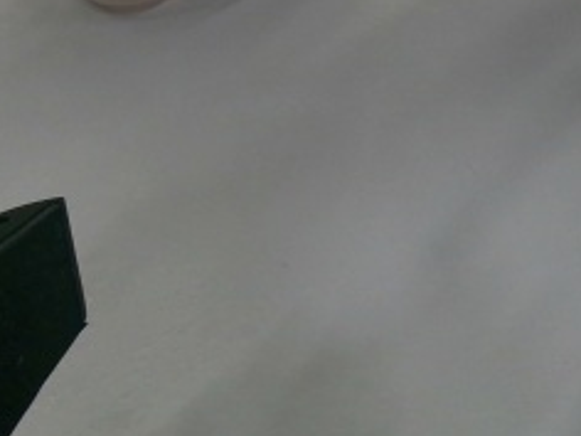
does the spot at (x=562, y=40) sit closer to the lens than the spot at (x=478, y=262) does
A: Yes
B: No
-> B: No
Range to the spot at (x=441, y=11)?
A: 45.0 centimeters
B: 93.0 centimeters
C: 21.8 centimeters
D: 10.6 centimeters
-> C: 21.8 centimeters
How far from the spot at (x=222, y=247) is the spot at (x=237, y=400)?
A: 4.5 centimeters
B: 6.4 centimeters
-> A: 4.5 centimeters
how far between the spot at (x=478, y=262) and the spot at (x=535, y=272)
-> 1.6 centimeters
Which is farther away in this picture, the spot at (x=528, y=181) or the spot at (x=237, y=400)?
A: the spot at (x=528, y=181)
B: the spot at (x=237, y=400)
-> A: the spot at (x=528, y=181)
